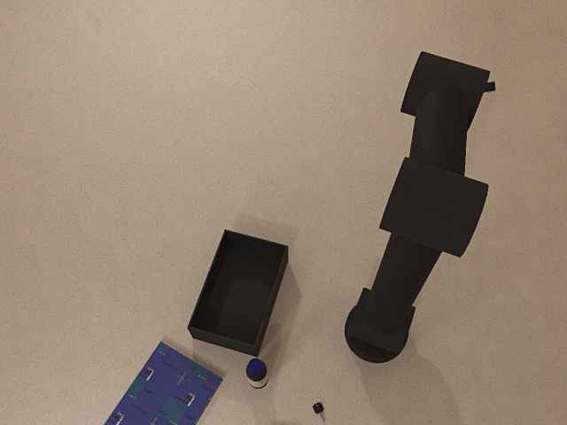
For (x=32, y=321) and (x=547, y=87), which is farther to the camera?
(x=547, y=87)

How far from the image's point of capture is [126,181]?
1525mm

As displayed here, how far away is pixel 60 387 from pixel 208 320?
356mm

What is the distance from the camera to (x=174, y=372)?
1268 millimetres

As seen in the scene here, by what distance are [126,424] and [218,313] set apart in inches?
12.18

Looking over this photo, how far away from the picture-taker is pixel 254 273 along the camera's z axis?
4.569 feet

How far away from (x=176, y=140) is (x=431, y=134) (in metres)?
0.909

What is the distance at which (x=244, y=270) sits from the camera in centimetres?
139.6

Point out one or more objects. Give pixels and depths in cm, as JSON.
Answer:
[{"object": "bin", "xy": [239, 293], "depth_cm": 136.8}]

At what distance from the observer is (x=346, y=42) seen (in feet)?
5.767

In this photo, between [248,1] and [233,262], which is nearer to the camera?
[233,262]

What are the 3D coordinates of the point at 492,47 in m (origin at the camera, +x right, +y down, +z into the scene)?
(0.640, -0.507, 1.743)

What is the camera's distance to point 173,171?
1540mm

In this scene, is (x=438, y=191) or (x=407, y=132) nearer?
(x=438, y=191)

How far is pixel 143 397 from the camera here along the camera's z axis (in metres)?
1.244

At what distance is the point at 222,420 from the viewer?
4.046 feet

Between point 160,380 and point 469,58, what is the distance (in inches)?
50.01

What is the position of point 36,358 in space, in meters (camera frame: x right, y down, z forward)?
(-0.565, 0.334, 1.302)
